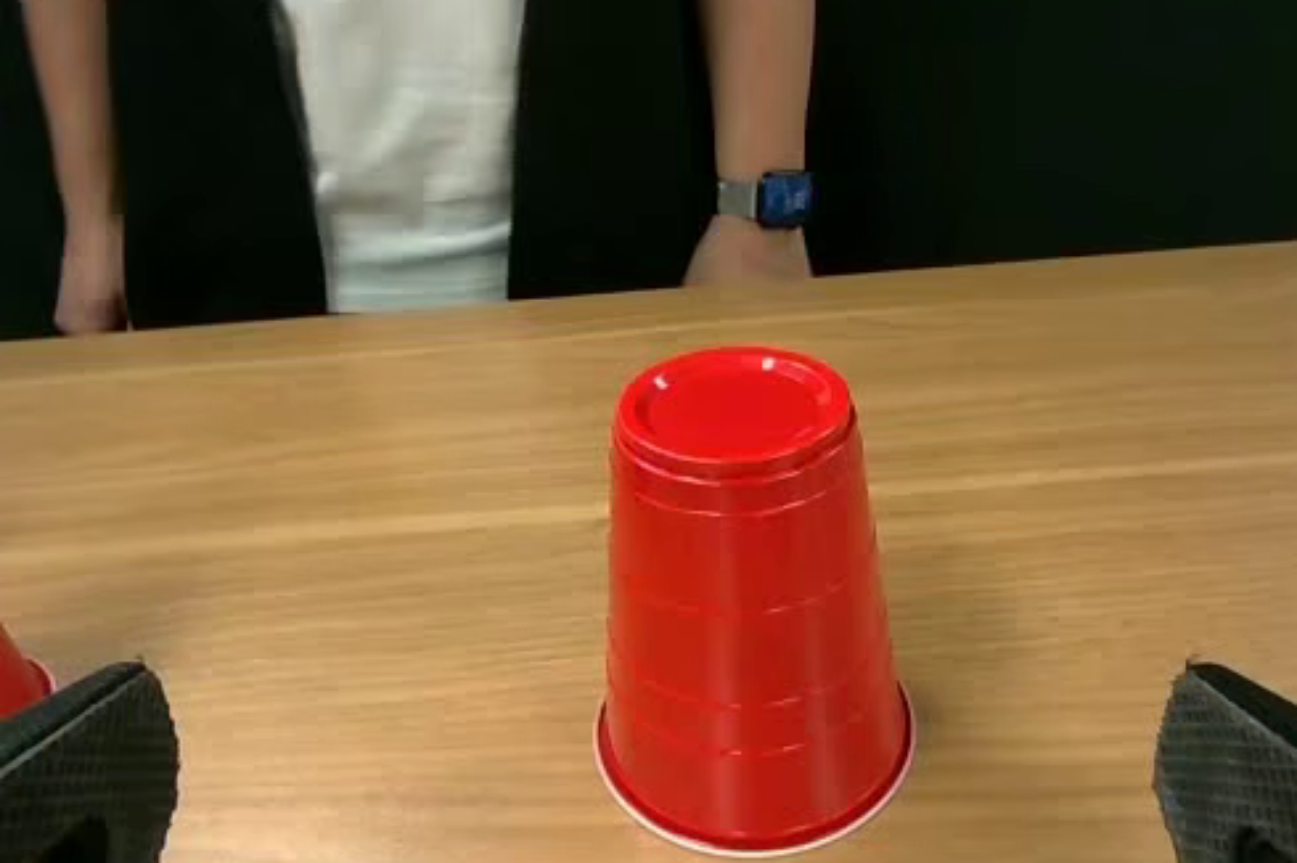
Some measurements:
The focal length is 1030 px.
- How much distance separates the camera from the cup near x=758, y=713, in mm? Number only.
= 263
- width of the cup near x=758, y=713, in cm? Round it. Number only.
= 7
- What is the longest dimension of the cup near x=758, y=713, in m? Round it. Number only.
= 0.14
